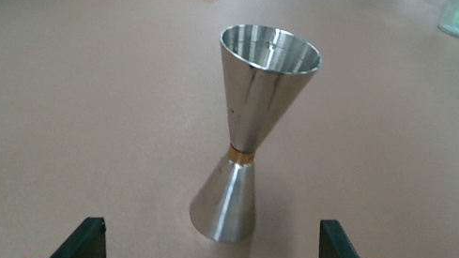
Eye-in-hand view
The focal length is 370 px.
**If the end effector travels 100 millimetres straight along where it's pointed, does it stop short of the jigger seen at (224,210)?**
nope

